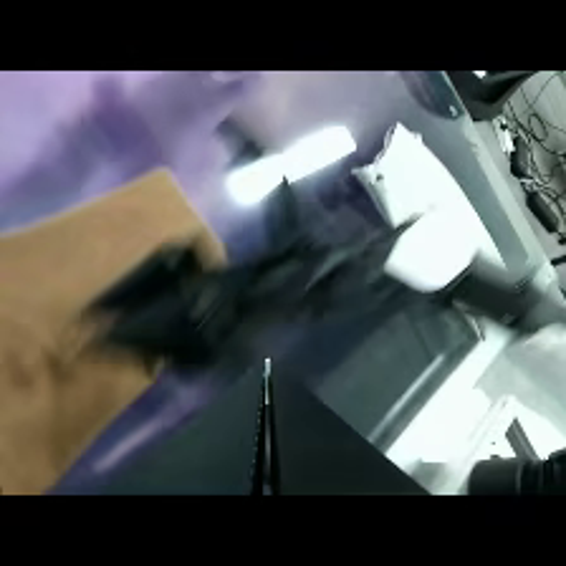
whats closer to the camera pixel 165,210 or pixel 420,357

pixel 165,210

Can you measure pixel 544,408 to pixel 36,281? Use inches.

33.2 inches

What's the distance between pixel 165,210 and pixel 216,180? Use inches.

3.4 inches

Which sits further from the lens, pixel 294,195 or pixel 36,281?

pixel 294,195

